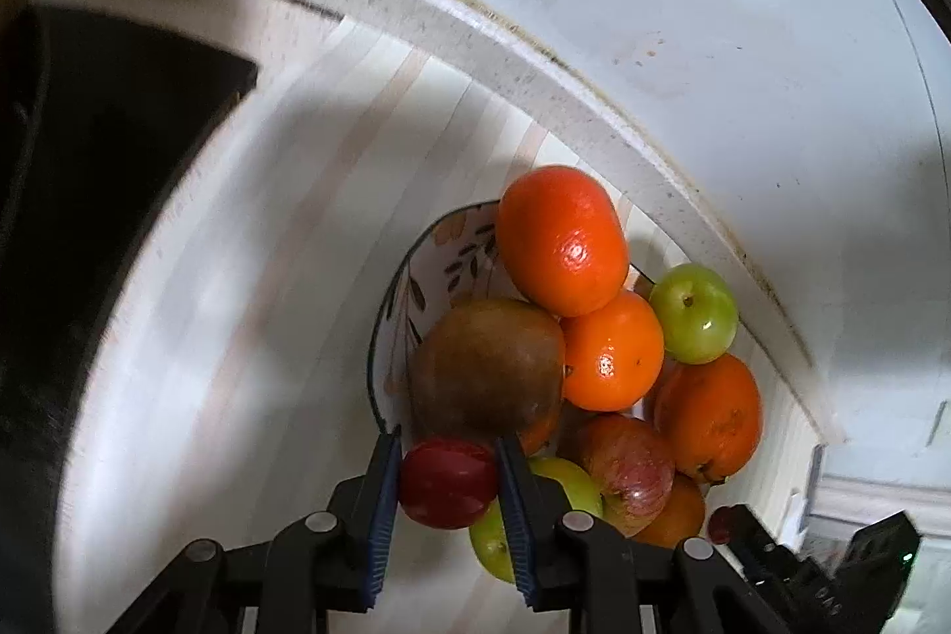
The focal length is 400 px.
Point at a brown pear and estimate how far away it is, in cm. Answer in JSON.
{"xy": [489, 363], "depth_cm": 13.6}
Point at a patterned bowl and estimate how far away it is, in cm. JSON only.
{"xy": [442, 261], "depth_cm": 17.7}
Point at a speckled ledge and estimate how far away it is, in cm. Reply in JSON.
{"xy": [508, 51], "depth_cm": 17.5}
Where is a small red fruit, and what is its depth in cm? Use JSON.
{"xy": [449, 482], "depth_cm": 10.9}
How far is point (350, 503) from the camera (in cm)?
9.1
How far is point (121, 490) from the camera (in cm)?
13.2
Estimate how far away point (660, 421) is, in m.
0.214
